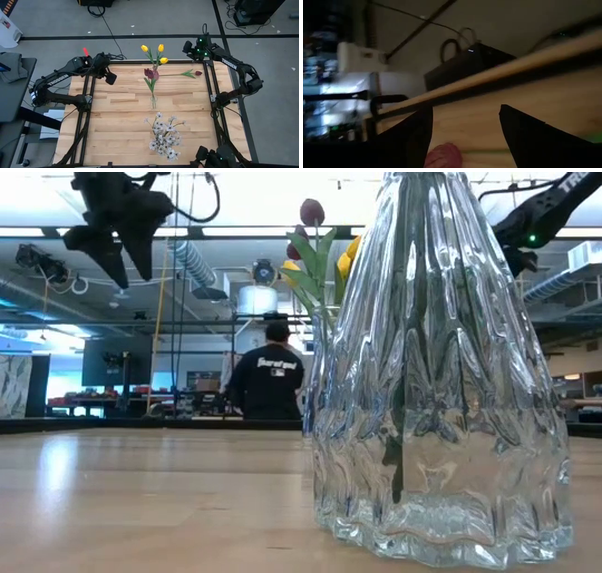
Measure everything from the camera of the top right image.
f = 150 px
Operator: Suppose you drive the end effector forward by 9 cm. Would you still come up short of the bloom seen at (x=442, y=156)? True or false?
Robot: true
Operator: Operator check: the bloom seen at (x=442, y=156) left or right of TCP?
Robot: left
